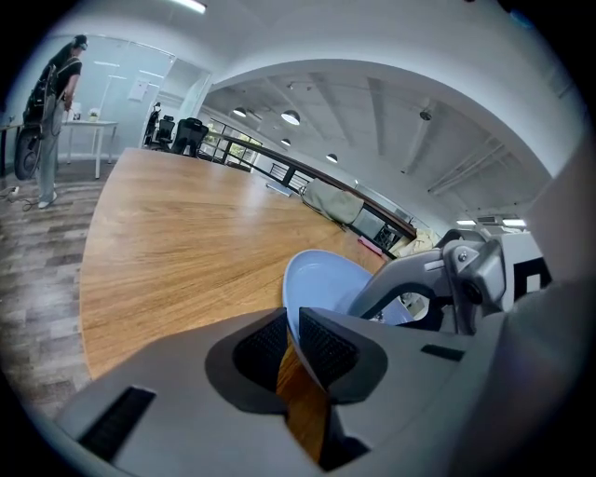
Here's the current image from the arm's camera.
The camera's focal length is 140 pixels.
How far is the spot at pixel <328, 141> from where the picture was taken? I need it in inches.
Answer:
200.4 in
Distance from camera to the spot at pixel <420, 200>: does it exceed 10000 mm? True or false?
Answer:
false
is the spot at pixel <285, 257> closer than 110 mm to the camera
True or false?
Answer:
false
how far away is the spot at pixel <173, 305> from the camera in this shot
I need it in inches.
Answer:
3.6 in
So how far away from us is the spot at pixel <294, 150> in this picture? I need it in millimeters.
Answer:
5934 mm
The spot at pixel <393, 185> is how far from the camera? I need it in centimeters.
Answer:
447.6 cm
